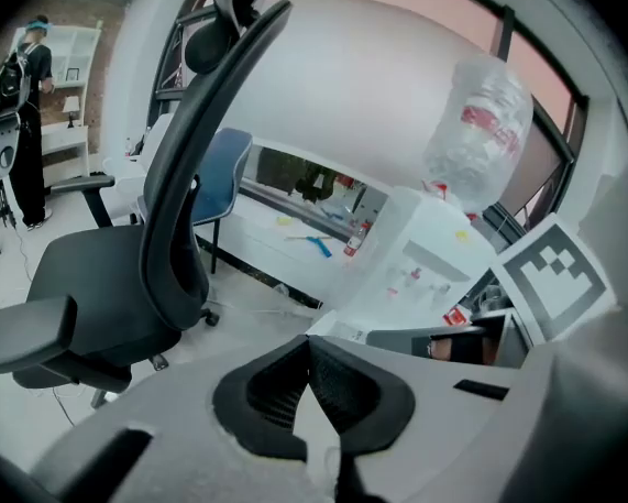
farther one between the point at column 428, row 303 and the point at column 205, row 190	the point at column 205, row 190
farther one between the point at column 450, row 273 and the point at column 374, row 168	the point at column 374, row 168
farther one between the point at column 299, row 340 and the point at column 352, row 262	the point at column 352, row 262
